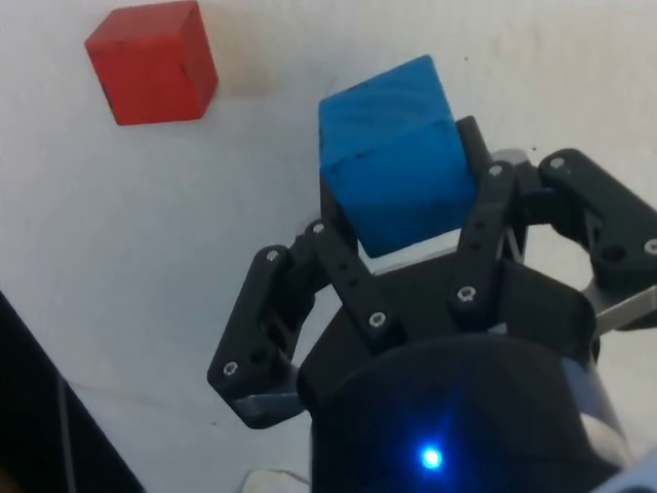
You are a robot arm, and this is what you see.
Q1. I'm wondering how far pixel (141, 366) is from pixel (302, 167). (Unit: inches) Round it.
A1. 11 in

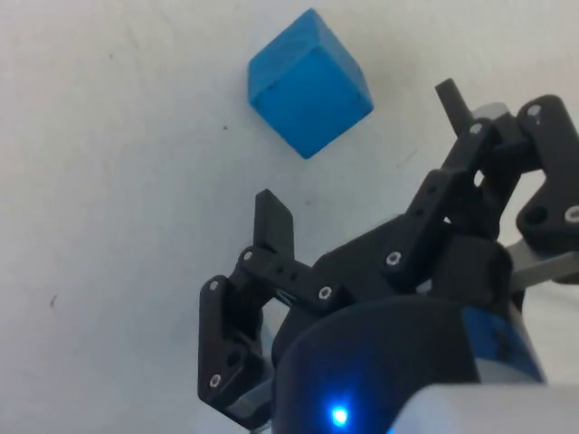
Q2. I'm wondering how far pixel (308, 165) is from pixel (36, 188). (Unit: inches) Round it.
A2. 7 in

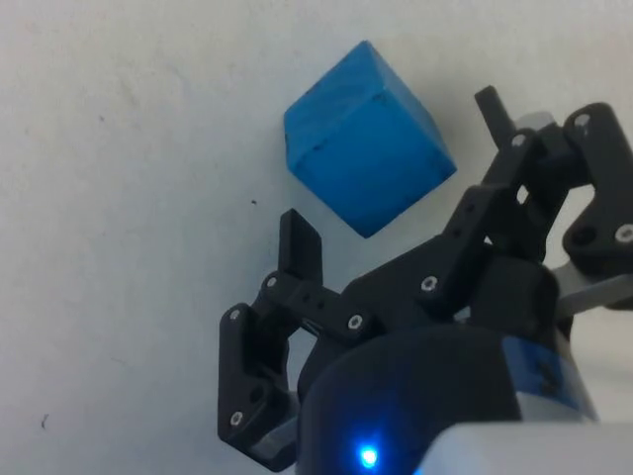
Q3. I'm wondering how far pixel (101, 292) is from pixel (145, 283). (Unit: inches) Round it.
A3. 1 in

